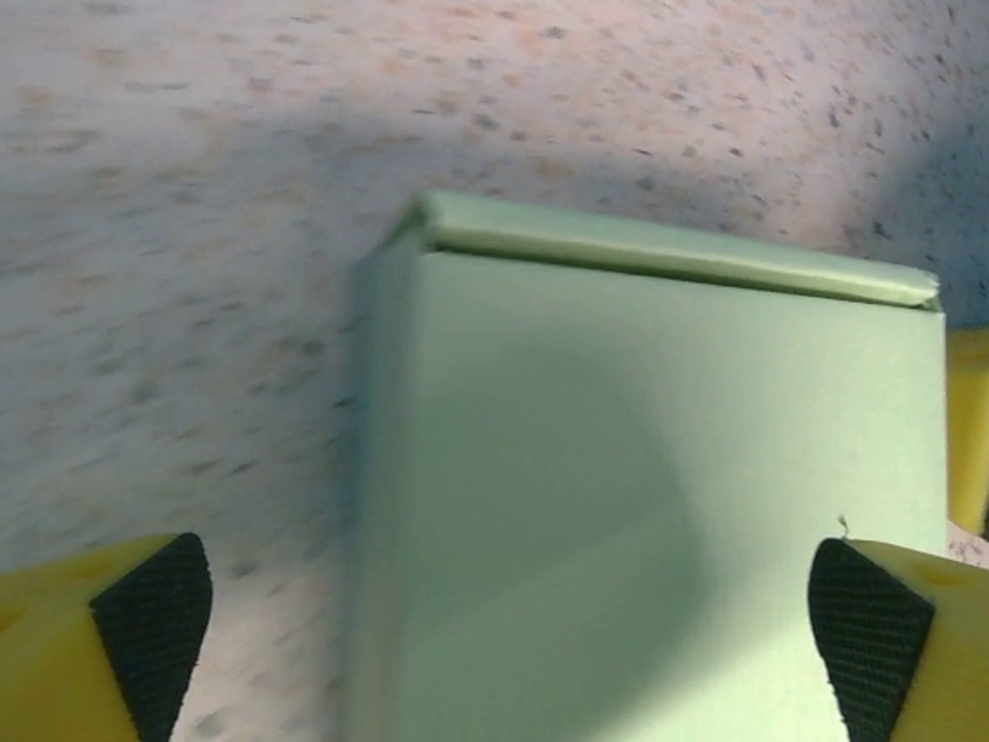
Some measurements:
From the wrist camera, does the box @ <640, 482> show up left or right of the gripper?
Answer: right
Tell me whether the jaws would still fall short of the box @ <640, 482> once pushed 3cm along their axis. Write 1 for yes and 0 for no.
Answer: 0
